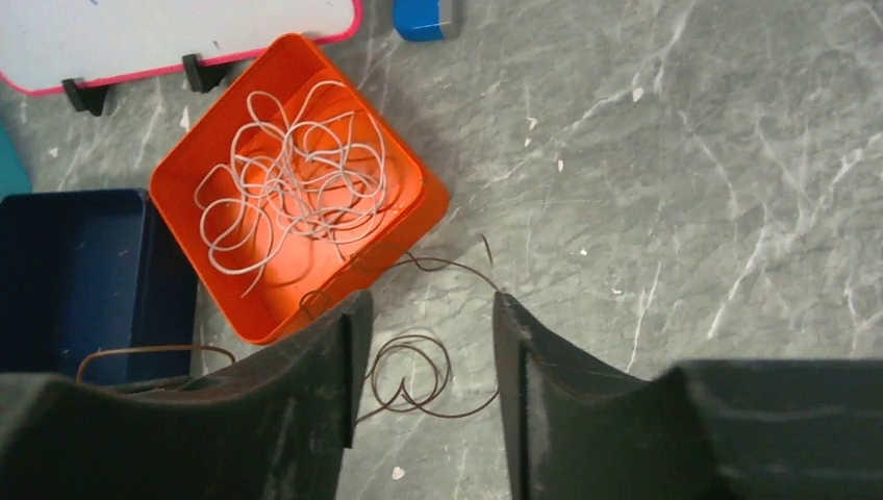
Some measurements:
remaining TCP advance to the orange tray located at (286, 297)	13.3 centimeters.
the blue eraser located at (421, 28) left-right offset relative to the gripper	1.9 centimeters to the left.
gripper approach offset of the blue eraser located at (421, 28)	28.8 centimeters.
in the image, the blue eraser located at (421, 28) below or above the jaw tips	Above.
